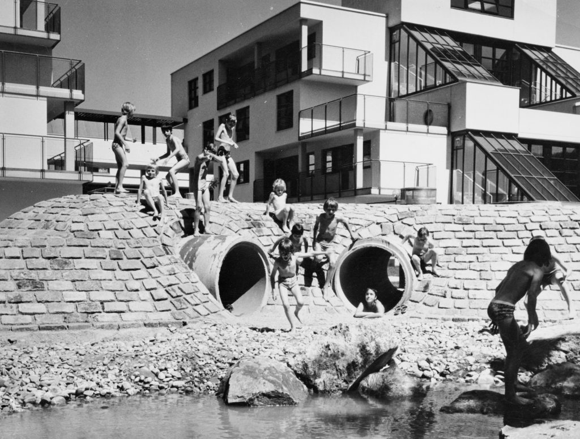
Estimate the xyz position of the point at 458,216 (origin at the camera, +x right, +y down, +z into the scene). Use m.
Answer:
(4.85, -0.07, 21.48)

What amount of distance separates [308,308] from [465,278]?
4254 millimetres

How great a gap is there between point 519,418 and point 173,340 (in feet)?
23.0

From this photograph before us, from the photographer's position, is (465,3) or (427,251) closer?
(427,251)

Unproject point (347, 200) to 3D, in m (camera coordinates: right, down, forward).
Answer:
(2.37, -0.78, 30.78)

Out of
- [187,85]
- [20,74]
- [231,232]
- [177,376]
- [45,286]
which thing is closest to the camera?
[177,376]

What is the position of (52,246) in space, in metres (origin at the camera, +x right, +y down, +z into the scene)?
(-5.25, 0.61, 16.56)

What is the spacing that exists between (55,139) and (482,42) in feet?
65.6

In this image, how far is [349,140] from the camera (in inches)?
1250

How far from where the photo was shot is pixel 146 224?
18.4 metres

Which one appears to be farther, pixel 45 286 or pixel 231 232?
pixel 231 232

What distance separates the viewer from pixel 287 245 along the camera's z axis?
14.5m

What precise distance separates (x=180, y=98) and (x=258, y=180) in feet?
36.4

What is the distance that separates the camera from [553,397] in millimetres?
10695

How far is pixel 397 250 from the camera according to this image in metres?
19.6

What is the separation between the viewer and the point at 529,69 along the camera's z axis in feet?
117

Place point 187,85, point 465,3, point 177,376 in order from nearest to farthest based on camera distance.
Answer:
1. point 177,376
2. point 465,3
3. point 187,85

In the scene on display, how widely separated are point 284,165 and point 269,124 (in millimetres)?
2057

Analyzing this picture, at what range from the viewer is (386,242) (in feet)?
64.6

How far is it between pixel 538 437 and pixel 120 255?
1106 cm

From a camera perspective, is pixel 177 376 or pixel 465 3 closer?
pixel 177 376

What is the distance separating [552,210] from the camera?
22.0 meters

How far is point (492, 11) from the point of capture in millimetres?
35250
